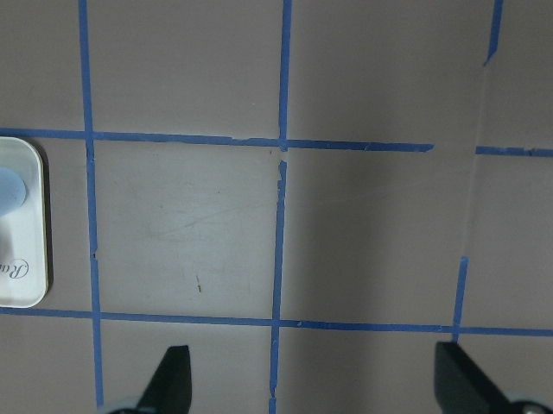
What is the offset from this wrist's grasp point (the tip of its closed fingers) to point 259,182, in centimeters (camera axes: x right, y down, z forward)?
(-3.7, -9.1, 34.4)

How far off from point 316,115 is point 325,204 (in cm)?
11.2

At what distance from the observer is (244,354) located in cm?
54.7

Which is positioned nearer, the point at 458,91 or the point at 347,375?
the point at 458,91

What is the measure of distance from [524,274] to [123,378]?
0.558 metres

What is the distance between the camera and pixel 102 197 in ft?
1.674

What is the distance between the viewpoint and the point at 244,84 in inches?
19.00

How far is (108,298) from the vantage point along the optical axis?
53.5cm

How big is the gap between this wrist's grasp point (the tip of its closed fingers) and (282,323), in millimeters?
390

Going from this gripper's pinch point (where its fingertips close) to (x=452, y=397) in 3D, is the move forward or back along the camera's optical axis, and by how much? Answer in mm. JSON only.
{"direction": "back", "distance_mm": 30}

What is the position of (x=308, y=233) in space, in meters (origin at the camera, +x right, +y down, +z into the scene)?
(0.038, 0.032, 0.515)

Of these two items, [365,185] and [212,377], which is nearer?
[365,185]

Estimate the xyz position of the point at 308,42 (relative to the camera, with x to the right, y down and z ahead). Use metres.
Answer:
(0.034, -0.196, 0.473)

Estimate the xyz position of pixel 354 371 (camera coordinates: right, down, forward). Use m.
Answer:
(0.104, 0.224, 0.550)

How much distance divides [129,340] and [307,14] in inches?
18.80

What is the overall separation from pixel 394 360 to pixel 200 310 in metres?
0.273

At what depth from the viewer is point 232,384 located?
1.822 feet

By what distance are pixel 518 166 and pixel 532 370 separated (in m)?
0.284

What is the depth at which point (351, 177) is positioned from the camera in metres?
0.502

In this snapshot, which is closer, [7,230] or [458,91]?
[458,91]

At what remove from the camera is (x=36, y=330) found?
0.545 m

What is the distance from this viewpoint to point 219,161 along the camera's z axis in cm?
50.0

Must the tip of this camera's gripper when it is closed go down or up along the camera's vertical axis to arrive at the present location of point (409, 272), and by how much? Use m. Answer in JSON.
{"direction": "down", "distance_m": 0.026}

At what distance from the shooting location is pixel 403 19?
0.467 metres

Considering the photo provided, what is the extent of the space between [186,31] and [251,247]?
10.79 inches
